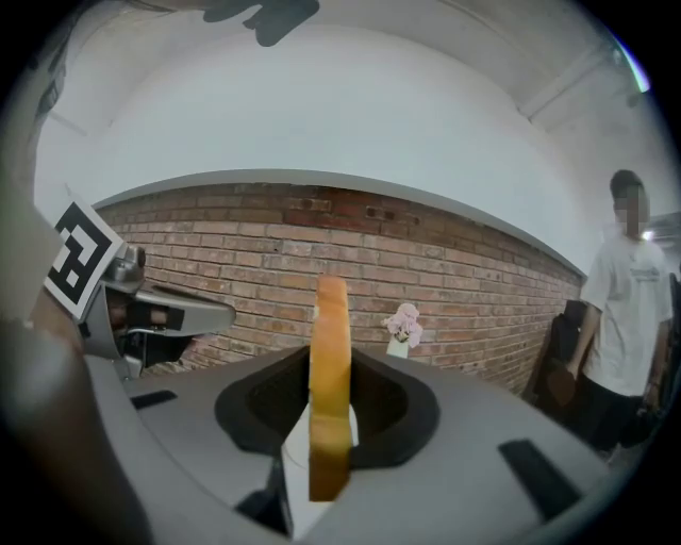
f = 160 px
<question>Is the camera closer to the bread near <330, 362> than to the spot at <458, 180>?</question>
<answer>Yes</answer>
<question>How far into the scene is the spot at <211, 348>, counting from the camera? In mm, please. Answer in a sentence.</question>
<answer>The depth of the spot at <211, 348> is 527 mm.</answer>
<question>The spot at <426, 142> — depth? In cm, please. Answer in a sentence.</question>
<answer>The estimated depth of the spot at <426, 142> from the camera is 45 cm.</answer>
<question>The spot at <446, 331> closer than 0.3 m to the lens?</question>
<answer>No</answer>
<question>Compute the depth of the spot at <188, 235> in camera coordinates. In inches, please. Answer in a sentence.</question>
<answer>The spot at <188, 235> is at a depth of 21 in.</answer>
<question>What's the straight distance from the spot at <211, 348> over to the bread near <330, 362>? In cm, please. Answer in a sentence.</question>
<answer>The distance of the spot at <211, 348> from the bread near <330, 362> is about 73 cm.</answer>
